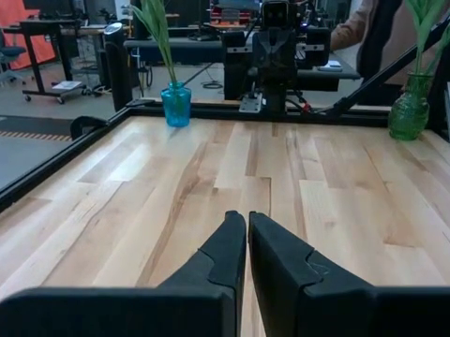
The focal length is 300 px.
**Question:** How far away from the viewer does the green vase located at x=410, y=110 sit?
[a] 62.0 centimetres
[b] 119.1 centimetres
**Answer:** [a] 62.0 centimetres

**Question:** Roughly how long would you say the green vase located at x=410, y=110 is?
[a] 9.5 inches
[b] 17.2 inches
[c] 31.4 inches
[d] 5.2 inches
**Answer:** [d] 5.2 inches

